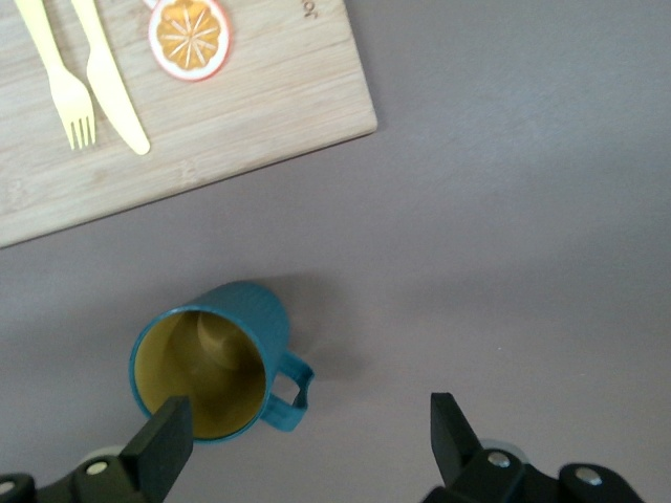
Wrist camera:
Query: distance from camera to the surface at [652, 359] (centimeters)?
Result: 31 centimeters
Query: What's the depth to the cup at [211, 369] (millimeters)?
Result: 311 millimeters
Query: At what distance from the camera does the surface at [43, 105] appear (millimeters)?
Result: 295 millimeters
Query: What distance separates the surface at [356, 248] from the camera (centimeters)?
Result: 31 centimeters
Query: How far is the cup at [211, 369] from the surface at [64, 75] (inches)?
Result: 9 inches
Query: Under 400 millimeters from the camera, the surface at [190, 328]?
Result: yes
